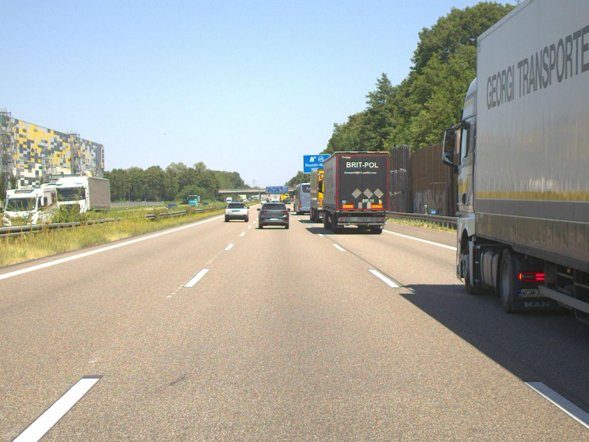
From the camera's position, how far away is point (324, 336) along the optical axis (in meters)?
14.1

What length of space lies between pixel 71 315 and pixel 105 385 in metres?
6.37

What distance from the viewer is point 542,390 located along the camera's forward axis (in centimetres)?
1025

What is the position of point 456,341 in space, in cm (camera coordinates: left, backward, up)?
(-175, -1374, -129)

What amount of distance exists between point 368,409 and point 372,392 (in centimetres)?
78

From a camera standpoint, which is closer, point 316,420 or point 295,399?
point 316,420

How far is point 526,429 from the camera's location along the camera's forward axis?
8456 millimetres

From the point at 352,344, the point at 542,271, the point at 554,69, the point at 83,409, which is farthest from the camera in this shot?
the point at 542,271

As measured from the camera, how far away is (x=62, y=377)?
10799 millimetres

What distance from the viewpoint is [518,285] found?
17.4m

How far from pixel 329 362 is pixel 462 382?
5.48ft

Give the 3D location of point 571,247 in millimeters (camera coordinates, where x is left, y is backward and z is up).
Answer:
(-2984, -13668, -287)

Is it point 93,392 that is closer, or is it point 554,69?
point 93,392

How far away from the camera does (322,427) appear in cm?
843

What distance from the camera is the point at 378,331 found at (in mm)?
14697

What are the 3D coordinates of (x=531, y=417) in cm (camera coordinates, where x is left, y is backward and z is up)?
(-168, -898, -138)

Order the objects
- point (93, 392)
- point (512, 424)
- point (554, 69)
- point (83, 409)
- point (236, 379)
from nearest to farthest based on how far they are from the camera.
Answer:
point (512, 424) < point (83, 409) < point (93, 392) < point (236, 379) < point (554, 69)

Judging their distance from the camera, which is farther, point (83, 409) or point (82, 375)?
point (82, 375)

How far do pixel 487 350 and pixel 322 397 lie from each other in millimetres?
3478

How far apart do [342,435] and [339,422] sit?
1.93ft

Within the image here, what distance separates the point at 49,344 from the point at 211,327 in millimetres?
2352

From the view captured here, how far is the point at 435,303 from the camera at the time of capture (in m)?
18.7

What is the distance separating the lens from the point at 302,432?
27.6ft
